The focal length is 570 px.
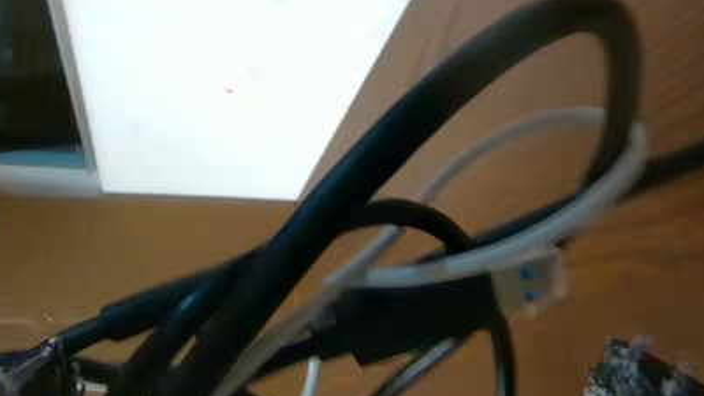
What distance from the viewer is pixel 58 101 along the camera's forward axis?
39.31 inches

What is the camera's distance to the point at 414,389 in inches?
21.36

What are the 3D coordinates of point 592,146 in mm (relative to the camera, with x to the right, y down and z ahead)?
(137, -29, 335)

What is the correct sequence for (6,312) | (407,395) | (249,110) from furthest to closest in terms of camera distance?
1. (6,312)
2. (249,110)
3. (407,395)

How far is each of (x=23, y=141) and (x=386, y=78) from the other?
2.263 feet

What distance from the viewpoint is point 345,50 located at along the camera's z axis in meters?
0.665

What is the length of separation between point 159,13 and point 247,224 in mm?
522

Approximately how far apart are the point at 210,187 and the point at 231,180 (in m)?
0.048

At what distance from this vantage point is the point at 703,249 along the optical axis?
0.266m

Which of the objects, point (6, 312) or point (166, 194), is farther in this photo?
point (166, 194)

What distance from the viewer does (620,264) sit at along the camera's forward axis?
0.311 meters

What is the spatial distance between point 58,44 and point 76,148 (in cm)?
38.5

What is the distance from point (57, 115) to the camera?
39.04 inches

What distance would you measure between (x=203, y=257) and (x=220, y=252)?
0.108 ft

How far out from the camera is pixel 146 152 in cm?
87.1

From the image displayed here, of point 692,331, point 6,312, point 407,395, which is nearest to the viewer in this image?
point 692,331

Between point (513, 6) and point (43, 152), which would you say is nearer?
point (513, 6)

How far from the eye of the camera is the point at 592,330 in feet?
1.078

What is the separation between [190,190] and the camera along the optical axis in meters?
1.013

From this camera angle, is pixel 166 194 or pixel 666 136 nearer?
pixel 666 136

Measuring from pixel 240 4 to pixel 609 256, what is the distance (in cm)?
43.7

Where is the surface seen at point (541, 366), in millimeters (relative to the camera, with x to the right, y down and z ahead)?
(119, 107, 368)

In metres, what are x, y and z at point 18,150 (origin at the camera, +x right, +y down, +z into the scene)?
(-0.580, -0.083, 0.954)
